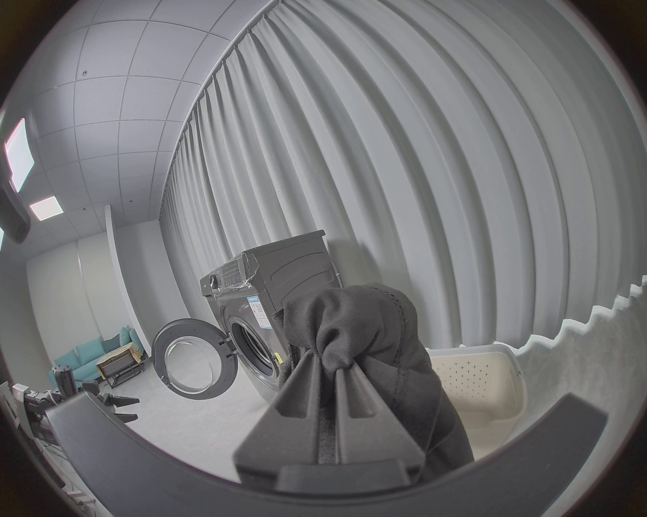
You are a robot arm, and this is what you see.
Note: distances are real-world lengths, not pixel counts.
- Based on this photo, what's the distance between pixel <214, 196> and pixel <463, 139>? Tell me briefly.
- Estimated: 192 cm.
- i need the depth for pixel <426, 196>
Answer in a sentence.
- Pixel <426, 196> sits about 64 cm away.
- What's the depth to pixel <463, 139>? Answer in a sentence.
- The camera is 49 cm from pixel <463, 139>.
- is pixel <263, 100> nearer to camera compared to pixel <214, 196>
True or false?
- true
